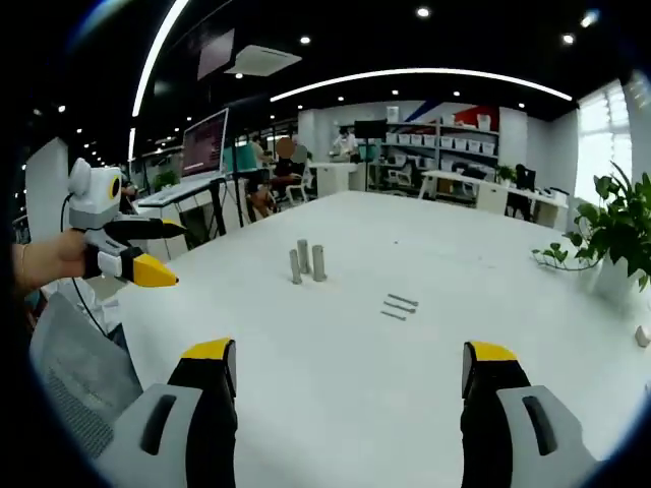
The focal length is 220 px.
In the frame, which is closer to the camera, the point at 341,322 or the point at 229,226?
the point at 341,322

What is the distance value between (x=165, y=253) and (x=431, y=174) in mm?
3376

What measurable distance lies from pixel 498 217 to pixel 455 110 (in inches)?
198.43

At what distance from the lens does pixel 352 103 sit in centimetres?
498.1

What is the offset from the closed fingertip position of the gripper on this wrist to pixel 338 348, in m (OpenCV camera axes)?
(-0.005, 0.061, 0.117)

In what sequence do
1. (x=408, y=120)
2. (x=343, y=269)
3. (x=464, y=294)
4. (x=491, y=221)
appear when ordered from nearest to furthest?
(x=464, y=294) < (x=343, y=269) < (x=491, y=221) < (x=408, y=120)

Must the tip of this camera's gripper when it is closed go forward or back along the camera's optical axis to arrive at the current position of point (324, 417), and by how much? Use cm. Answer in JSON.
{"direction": "forward", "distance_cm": 3.3}

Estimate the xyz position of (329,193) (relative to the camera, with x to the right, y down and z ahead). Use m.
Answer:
(-0.176, -0.934, 3.629)

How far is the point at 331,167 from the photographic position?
3.462 m

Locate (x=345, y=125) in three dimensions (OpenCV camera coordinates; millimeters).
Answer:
(159, -3234, 5042)

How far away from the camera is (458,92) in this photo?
3620 mm

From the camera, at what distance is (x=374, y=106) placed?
15.754 ft

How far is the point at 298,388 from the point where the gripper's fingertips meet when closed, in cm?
11.7

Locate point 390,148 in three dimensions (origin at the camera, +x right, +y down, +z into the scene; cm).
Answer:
(131.0, -255.5, 504.3)

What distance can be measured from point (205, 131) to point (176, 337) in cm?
70.5

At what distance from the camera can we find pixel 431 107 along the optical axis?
4262mm

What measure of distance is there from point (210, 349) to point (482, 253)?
57.1cm

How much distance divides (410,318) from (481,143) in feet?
17.421

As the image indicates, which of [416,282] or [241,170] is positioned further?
[241,170]

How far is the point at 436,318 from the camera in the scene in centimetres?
28.0

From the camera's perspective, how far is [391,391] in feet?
0.600

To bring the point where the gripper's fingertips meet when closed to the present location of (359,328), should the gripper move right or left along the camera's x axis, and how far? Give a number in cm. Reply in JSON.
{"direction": "right", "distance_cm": 2.3}

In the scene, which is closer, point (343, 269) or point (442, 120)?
point (343, 269)

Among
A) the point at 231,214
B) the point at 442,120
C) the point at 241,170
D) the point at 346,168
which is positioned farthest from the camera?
the point at 442,120

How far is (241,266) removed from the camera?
42.4cm

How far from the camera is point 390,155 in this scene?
5093mm

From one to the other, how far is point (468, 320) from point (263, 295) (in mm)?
327
